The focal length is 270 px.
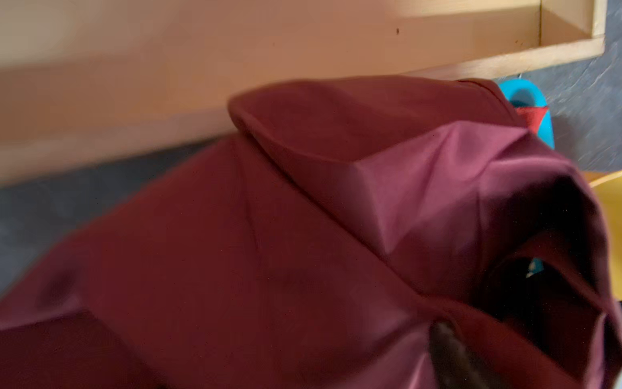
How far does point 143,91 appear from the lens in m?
0.177

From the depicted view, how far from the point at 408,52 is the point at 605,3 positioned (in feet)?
0.601

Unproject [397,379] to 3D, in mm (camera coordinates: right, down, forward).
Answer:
(28, 56, 87)

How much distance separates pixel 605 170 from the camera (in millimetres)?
343

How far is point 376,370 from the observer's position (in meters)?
0.084

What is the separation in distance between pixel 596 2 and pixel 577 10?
0.014 metres

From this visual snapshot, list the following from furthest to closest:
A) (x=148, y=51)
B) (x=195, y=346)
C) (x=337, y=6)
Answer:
(x=337, y=6) > (x=148, y=51) > (x=195, y=346)

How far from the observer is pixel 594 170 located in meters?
0.336

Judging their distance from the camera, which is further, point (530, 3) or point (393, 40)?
point (530, 3)

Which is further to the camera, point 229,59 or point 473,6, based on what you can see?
point 473,6

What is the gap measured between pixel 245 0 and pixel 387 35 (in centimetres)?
11.1

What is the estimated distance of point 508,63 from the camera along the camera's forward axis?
0.195m

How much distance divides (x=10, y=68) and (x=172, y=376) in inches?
7.37

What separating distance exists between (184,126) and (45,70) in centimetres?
9.2

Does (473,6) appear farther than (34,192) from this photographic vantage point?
Yes

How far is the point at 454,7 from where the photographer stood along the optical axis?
0.225 m

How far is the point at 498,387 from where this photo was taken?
0.209 ft

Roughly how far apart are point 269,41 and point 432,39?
0.464ft

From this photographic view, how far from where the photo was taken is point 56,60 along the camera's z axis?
0.533 ft

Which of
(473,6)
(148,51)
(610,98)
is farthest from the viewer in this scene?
(610,98)

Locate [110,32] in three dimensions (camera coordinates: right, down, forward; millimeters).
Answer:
(-117, -90, 166)

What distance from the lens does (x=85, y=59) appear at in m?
0.166

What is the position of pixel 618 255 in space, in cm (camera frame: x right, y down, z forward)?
(36.9, 6.8, 29.9)
